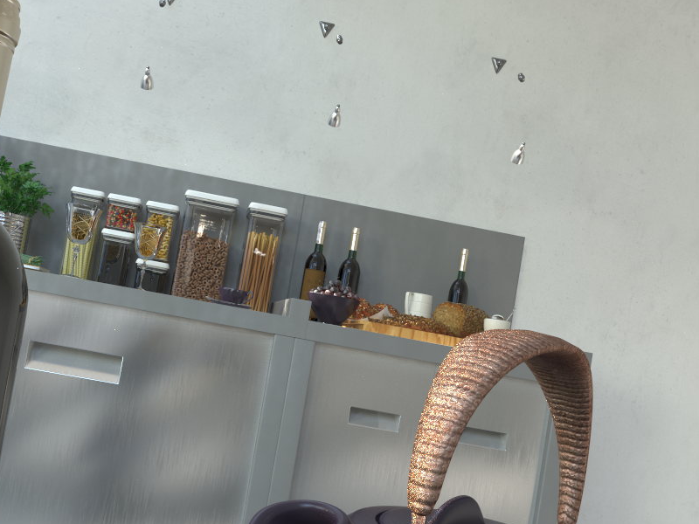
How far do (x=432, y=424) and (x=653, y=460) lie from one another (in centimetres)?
274

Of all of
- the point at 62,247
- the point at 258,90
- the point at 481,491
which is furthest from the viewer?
the point at 258,90

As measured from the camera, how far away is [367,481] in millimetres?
1998

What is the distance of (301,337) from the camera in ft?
6.46

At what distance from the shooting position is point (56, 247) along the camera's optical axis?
239 centimetres

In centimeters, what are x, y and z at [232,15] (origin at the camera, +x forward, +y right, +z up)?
(258, -38, 83)

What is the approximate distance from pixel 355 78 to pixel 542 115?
0.66 metres

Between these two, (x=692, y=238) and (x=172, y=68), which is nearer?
(x=172, y=68)

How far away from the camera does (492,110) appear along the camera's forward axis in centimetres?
273

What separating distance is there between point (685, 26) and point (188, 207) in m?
1.88

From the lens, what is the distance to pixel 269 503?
1919 millimetres

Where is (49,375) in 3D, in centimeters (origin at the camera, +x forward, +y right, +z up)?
(186, -76, -29)

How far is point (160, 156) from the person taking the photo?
2.49 m

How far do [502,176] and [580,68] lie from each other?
48 cm

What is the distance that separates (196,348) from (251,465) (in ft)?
1.10

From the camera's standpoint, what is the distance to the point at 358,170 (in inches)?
103

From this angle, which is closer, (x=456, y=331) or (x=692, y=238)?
(x=456, y=331)

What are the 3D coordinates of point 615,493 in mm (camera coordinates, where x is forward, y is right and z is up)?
(2712, 896, -797)

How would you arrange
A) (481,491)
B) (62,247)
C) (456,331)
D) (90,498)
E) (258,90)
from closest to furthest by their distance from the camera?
(90,498) → (481,491) → (456,331) → (62,247) → (258,90)

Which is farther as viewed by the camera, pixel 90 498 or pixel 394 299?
pixel 394 299

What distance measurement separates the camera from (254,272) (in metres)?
2.40

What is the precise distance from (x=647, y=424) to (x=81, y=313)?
195cm

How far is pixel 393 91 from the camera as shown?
267 cm
